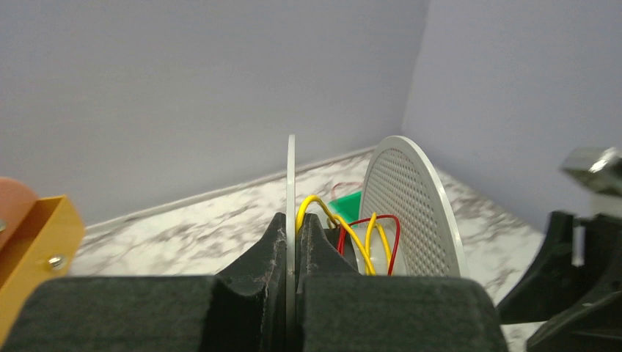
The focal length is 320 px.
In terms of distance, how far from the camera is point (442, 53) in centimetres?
84.8

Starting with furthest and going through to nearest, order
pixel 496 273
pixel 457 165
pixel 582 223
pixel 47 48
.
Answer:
pixel 457 165 > pixel 496 273 > pixel 47 48 > pixel 582 223

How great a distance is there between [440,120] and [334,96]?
32.8 cm

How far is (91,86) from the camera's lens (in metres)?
0.554

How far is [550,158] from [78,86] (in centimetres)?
94.6

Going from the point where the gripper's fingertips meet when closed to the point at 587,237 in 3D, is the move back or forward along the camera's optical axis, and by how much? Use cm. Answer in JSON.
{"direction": "forward", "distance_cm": 13.3}

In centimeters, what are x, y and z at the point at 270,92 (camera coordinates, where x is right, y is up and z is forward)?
(-10.1, 20.4, 73.8)

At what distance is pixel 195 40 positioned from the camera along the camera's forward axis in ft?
1.967

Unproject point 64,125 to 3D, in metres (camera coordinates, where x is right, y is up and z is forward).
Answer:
(-0.450, 0.097, 0.566)

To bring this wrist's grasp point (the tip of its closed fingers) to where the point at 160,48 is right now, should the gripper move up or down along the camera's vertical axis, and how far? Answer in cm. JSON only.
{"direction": "up", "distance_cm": 25.9}

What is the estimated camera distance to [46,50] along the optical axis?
0.500 meters

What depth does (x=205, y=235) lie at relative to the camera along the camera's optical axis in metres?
0.674

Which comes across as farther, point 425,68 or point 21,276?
point 425,68

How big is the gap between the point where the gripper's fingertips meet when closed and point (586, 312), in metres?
0.240

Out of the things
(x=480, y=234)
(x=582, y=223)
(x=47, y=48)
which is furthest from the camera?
(x=480, y=234)

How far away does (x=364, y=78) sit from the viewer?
86.0 centimetres

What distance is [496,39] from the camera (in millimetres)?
718

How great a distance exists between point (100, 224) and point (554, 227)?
31.39 inches

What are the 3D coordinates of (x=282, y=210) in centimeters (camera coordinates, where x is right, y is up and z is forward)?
(-7.3, -7.1, 74.9)

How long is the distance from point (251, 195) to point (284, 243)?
0.703 meters

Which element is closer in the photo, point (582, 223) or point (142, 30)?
point (582, 223)

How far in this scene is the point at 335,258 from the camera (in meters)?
0.090

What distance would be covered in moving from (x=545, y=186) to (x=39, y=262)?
940mm

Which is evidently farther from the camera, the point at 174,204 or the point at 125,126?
the point at 174,204

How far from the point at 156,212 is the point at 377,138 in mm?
671

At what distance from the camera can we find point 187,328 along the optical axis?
0.099ft

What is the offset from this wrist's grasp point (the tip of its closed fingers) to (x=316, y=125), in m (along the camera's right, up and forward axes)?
(0.014, 0.167, 0.713)
